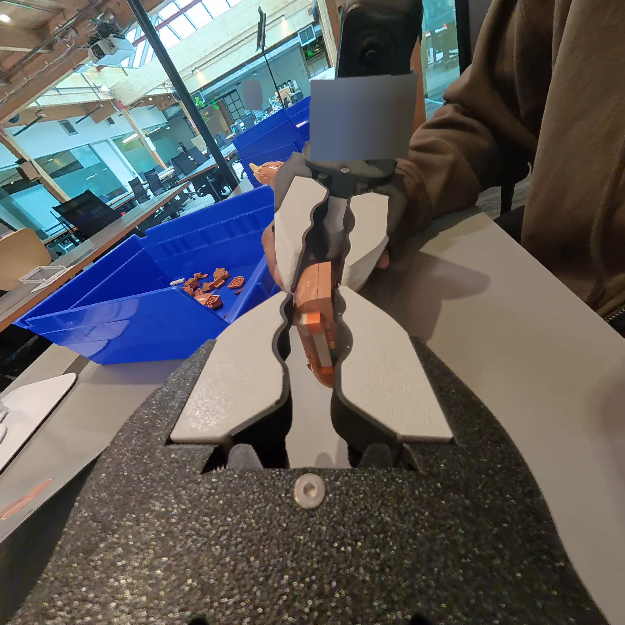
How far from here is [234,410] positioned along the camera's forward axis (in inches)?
2.72

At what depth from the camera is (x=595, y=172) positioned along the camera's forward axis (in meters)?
0.18

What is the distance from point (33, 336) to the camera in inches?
59.70

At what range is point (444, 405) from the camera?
0.231 ft

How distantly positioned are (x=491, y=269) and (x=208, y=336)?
263 mm

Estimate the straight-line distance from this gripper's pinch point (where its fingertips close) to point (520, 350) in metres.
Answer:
0.14

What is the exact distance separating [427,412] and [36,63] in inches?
295.83

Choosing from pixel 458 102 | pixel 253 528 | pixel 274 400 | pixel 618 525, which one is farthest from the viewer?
pixel 458 102

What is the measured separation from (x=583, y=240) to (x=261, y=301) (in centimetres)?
27.4

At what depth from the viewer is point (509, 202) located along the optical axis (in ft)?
2.70

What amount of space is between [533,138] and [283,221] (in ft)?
0.93

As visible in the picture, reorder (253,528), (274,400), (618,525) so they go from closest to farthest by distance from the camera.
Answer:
(253,528), (274,400), (618,525)

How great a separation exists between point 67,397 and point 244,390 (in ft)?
1.37

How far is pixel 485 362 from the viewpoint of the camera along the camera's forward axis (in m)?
0.17

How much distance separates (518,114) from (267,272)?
0.978 feet

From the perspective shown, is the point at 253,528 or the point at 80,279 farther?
the point at 80,279

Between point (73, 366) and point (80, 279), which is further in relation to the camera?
point (73, 366)

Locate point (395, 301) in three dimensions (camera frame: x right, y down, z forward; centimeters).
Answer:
(7.8, -1.0, 24.7)

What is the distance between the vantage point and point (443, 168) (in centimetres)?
27.7

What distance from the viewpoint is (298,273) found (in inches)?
5.95

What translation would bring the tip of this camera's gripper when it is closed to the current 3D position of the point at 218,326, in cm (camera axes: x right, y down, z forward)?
(-8.1, 2.2, 8.5)

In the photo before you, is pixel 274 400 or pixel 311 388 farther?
pixel 311 388

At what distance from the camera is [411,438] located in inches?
2.47

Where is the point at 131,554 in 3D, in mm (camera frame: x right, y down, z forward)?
(-29, 39, 42)

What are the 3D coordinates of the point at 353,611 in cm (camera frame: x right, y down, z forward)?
(0.6, 4.2, 3.7)

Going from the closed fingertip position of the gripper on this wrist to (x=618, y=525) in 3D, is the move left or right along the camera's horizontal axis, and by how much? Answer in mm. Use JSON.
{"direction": "right", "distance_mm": 126}

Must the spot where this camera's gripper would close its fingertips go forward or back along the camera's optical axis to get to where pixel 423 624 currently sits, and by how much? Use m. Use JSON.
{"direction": "back", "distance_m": 0.107}
